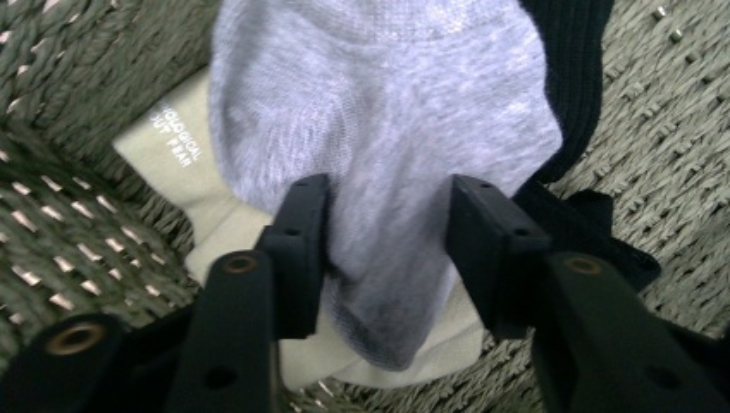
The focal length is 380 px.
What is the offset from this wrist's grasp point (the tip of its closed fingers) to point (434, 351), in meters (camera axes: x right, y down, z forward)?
(0.015, 0.050, 0.022)

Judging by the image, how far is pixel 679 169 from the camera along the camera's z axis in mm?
142

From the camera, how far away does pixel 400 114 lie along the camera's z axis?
0.088 m

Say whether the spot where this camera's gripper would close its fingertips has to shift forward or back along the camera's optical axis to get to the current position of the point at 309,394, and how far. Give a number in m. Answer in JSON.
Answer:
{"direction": "forward", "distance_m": 0.024}

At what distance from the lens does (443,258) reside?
0.314ft

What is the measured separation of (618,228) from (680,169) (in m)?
0.031

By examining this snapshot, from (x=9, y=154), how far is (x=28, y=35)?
36mm

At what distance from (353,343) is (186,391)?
0.053 meters

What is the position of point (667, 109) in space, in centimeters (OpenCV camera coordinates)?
(11.2, -3.6, 13.7)

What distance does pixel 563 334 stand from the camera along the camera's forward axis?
60 mm

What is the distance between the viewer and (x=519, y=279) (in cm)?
7.3

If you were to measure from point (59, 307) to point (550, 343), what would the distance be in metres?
0.108

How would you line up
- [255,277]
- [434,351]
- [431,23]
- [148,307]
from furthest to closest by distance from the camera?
[434,351] > [148,307] > [431,23] > [255,277]

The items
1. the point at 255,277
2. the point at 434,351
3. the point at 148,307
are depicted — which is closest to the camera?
the point at 255,277

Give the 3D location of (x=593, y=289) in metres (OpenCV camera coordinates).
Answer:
(0.038, 0.014, 0.063)

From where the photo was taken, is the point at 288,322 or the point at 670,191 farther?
the point at 670,191

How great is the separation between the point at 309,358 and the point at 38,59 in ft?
0.412

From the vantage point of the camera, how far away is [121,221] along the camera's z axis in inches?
5.10

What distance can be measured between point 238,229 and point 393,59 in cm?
6.5

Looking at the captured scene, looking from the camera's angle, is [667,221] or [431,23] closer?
[431,23]

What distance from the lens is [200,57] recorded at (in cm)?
13.2

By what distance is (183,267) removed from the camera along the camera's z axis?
0.135 metres

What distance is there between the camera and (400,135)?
0.091m

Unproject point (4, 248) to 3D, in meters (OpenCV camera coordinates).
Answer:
(-0.086, 0.010, 0.089)

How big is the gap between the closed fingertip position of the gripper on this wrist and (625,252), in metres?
0.072

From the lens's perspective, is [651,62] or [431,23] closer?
[431,23]

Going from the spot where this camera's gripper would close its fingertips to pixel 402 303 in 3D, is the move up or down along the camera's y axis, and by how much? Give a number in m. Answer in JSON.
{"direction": "down", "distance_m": 0.022}
